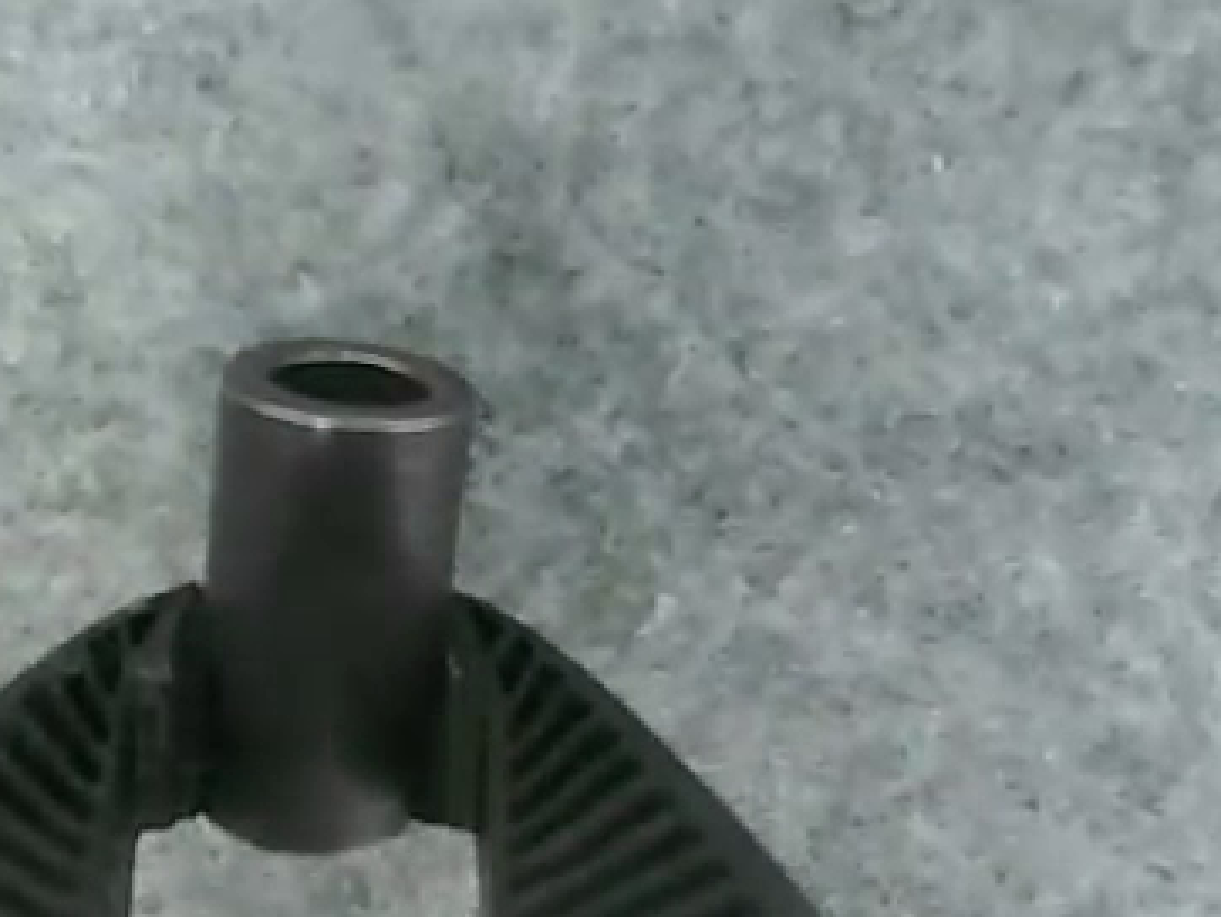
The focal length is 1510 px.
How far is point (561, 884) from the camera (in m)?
0.095
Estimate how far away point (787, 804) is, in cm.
14.6
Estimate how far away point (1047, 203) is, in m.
0.140
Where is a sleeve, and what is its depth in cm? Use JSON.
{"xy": [342, 544], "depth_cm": 11.3}
